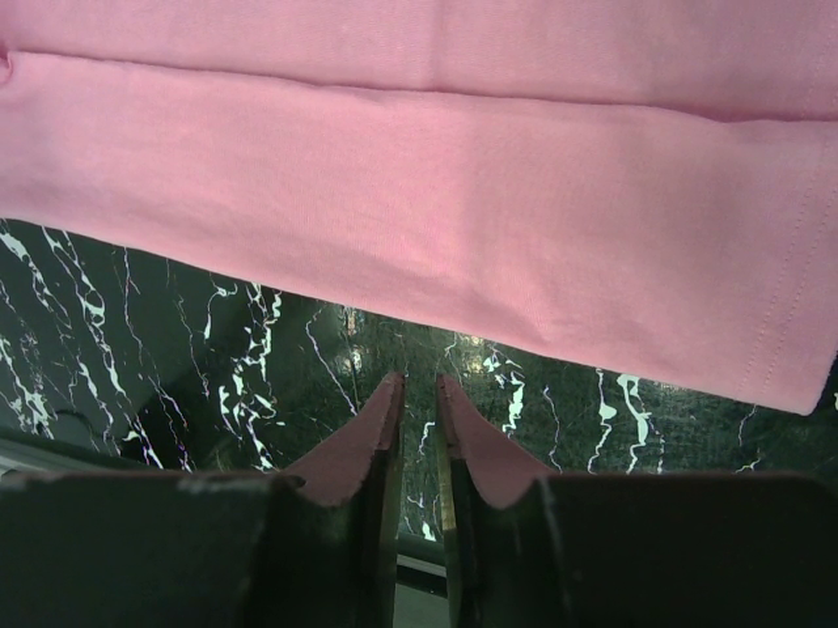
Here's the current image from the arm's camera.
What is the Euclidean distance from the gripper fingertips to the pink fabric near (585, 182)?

About 0.099 m.

